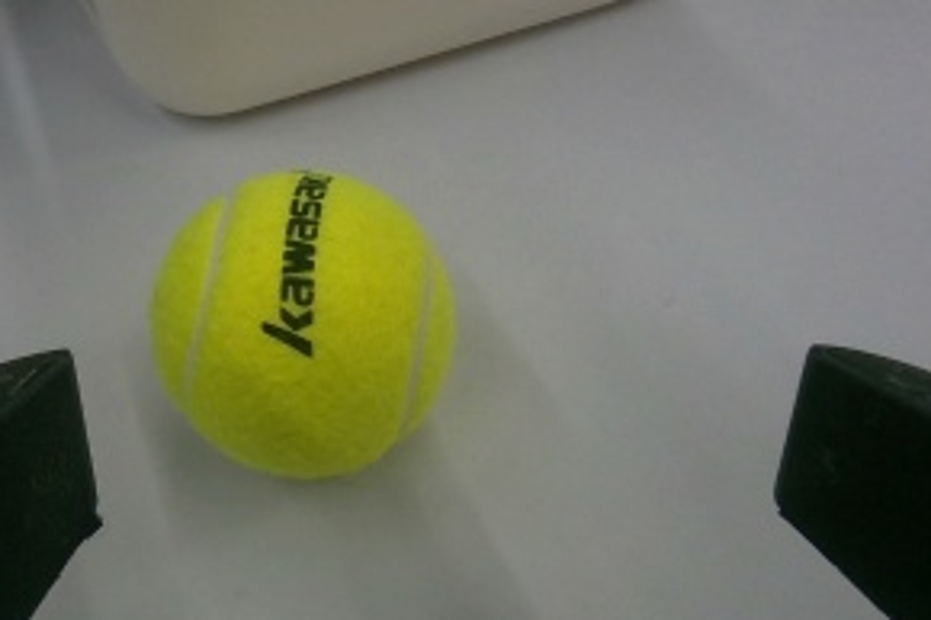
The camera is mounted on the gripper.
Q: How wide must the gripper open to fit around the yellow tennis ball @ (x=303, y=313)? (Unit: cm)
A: 6.3 centimeters
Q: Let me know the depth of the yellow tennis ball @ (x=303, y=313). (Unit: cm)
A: 12.7 centimeters
